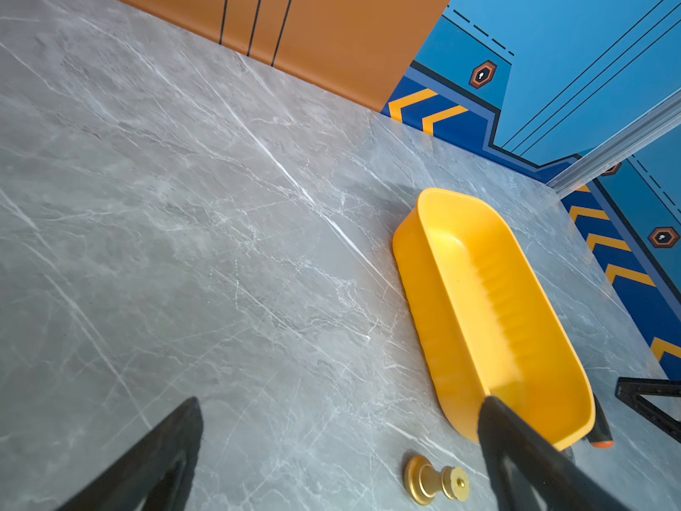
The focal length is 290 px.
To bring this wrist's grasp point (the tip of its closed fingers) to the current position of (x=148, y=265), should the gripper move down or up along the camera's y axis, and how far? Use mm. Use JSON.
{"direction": "up", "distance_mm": 43}

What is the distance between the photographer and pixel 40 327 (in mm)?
166

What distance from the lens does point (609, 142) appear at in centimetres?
68.9

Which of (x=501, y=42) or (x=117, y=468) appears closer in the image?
(x=117, y=468)

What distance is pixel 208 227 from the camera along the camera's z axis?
0.243 meters

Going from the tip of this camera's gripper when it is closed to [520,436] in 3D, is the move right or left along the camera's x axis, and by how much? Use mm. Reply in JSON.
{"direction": "right", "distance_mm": 48}

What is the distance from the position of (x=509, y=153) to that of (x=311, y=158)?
551 millimetres

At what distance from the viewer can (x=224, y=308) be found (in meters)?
0.219

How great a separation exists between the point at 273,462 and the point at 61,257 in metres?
0.184

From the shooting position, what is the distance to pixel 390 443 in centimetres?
23.0

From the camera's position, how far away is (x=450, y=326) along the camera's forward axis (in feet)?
0.811

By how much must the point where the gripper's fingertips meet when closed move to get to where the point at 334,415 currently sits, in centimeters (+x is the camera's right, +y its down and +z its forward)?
(-0.5, 6.5, 12.5)

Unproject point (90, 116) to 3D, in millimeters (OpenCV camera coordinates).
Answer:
(-208, -109, 240)

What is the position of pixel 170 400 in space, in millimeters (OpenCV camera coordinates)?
(-104, 83, 179)

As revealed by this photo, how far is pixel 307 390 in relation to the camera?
219 millimetres

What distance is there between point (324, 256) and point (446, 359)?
142 millimetres

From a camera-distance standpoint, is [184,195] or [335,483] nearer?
[335,483]

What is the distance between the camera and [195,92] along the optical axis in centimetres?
30.8

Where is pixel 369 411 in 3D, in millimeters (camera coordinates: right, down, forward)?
(24, 119, 234)

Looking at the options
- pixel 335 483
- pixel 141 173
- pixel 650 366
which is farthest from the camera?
pixel 650 366

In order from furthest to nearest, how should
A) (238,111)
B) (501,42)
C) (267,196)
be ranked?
(501,42), (238,111), (267,196)

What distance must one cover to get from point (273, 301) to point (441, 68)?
0.465 metres

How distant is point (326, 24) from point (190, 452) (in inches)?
18.61

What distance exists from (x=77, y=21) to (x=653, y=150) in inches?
41.56

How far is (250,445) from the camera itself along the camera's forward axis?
18.7 cm

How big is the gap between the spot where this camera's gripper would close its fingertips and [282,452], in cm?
12.9
